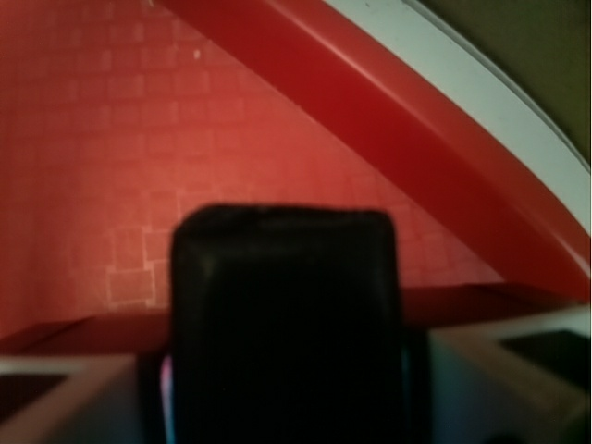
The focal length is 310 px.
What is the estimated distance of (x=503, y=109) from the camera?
8.9 centimetres

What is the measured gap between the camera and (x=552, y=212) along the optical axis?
6.6cm

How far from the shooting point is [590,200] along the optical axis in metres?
0.093

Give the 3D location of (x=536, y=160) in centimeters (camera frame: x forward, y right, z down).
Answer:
(9.0, 8.1, -2.1)

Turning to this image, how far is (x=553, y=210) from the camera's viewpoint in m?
0.066

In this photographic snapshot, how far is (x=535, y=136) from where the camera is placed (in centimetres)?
9.1

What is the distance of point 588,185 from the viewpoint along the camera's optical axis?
0.308 feet

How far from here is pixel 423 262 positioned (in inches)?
3.24

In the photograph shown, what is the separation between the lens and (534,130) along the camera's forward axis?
9.1 cm

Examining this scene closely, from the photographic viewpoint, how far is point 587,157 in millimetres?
95
